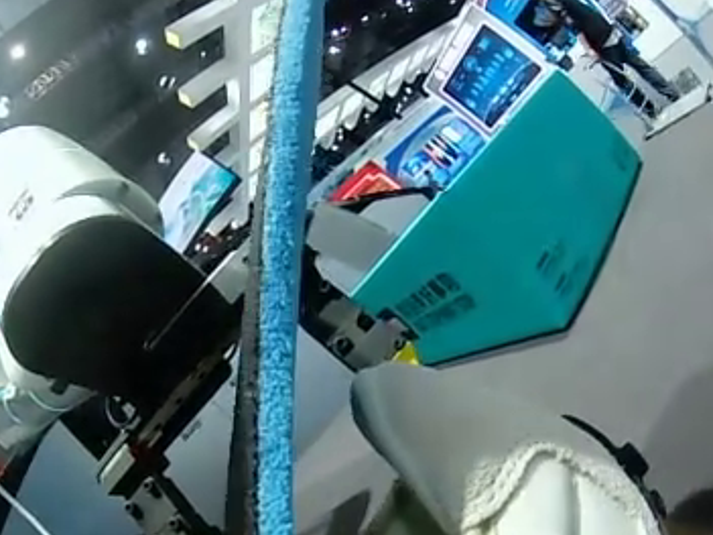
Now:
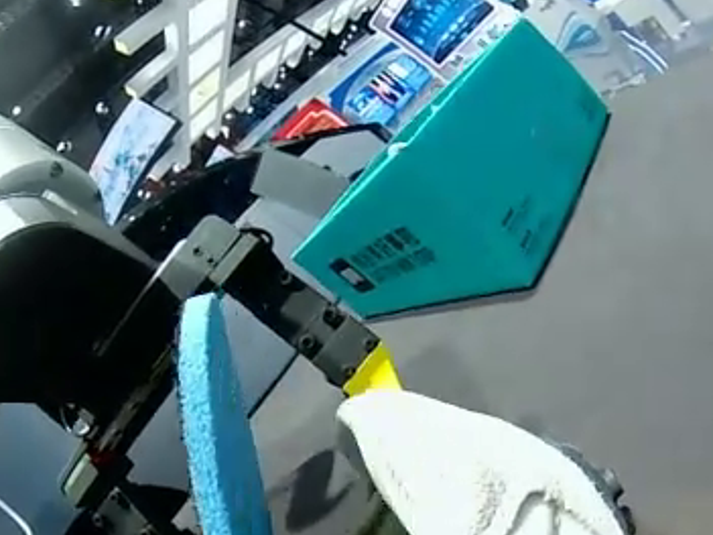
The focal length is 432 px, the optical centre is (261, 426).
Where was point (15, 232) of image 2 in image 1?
[85, 220]
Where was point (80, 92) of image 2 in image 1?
[143, 142]
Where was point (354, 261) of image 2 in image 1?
[399, 310]
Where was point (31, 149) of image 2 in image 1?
[100, 170]
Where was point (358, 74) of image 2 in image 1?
[413, 137]
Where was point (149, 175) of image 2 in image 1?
[207, 230]
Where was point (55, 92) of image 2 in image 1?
[119, 139]
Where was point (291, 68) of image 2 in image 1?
[348, 130]
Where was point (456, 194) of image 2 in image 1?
[493, 236]
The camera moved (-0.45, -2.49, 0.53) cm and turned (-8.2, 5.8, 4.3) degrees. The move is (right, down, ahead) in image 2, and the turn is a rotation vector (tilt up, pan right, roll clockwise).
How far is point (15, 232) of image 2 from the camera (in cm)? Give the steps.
In image 1: (85, 220)
Lens distortion: too large to triangulate
Depth ≈ 9.6 cm
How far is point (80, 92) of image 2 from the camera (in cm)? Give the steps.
In image 1: (143, 142)
Lens distortion: too large to triangulate
Depth ≈ 452.0 cm
